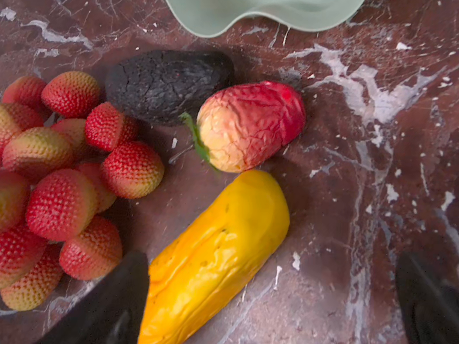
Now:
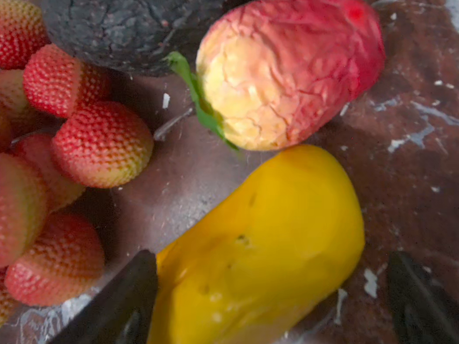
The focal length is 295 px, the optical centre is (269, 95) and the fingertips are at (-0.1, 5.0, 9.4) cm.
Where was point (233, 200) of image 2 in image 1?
[214, 208]
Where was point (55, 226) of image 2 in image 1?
[96, 222]
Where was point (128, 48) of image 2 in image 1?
[158, 109]
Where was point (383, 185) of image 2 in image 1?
[306, 198]
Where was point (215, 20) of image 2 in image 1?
[209, 96]
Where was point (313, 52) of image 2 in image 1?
[259, 116]
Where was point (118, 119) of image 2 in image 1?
[144, 152]
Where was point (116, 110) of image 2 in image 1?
[143, 146]
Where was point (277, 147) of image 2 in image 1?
[239, 169]
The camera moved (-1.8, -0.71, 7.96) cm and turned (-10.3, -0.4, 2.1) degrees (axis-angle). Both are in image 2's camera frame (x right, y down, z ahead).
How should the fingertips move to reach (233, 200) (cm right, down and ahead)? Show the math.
Match in image 1: (214, 208)
Lens distortion: small, but non-square pixels can throw off triangulation
Depth by eye ≈ 10.1 cm
Right of the camera ≈ -1.2 cm
Down from the camera ≈ 3.4 cm
Offset = (right, down, depth) - fingertips = (-1.2, 3.4, 10.1) - (-0.1, 5.0, 9.4) = (-1.1, -1.6, 0.7) cm
If I closed now, would that point be between the fingertips? maybe
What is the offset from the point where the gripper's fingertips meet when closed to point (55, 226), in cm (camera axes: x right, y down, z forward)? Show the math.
Match in image 1: (96, 222)
Lens distortion: small
With the camera's turn undone = (96, 222) rotated by (10.3, 0.4, -2.1) degrees = (112, 168)
Disparity in y = 168 - 226 = -58 px
Pixels from centre = 168 - 95 = 73 px
Depth = (focal length × move down - pixels from centre × move ahead) / disparity = (295 × (-0.71) - 73 × 7.96) / (-58) = (-209.45 - 581.08) / (-58) = -790.53 / (-58) = 13.6 cm
Right of the camera ≈ -9.8 cm
Down from the camera ≈ 5.7 cm
Offset = (right, down, depth) - fingertips = (-9.8, 5.7, 13.6) - (-0.1, 5.0, 9.4) = (-9.7, 0.7, 4.2) cm
If I closed now, would that point be between the fingertips? no
